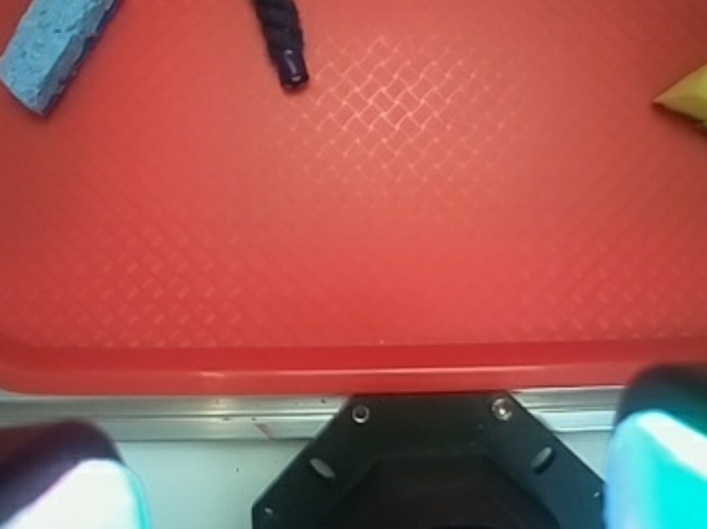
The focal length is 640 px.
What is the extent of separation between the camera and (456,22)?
0.29 m

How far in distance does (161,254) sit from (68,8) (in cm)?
11.7

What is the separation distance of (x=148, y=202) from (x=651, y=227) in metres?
0.23

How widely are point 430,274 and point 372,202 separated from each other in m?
0.04

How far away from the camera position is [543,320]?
288 millimetres

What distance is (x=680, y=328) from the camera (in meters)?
0.29

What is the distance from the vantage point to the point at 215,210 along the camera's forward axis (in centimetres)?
29.1

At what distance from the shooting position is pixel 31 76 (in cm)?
27.8

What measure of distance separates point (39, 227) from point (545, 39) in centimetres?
24.9

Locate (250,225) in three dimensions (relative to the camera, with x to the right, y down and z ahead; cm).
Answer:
(-4.6, -1.7, 29.1)

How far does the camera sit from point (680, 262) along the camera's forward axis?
0.29 m

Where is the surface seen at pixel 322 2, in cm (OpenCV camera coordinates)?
(-1.5, -12.1, 29.1)

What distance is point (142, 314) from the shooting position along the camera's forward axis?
291 millimetres

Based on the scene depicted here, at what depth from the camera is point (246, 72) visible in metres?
0.29

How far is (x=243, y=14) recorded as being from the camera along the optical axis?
29.2cm

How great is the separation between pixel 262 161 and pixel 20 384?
144 mm

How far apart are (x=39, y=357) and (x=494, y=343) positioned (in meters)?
0.20

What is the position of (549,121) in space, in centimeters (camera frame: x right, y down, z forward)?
(9.0, -6.6, 28.8)
